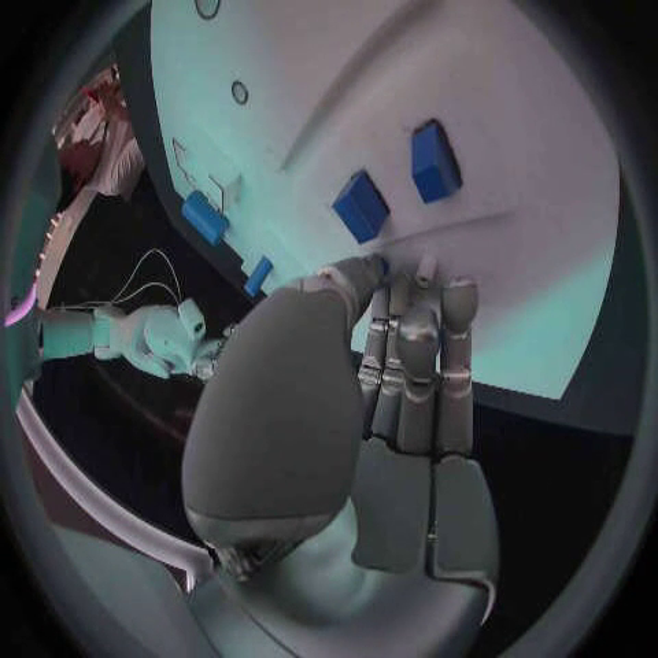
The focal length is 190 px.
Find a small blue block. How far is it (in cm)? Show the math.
Location: (359, 204)
Edge pixels: (346, 185), (379, 231)
Size in pixels = √((379 − 346)² + (231 − 185)²) = 57 px
Real size ≈ 2.3 cm
Distance from the camera = focal length × real size / size in pixels = 190 × 2.3 / 57 = 7.7 cm
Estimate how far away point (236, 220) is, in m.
0.194
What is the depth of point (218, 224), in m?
0.191
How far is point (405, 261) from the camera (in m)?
0.115
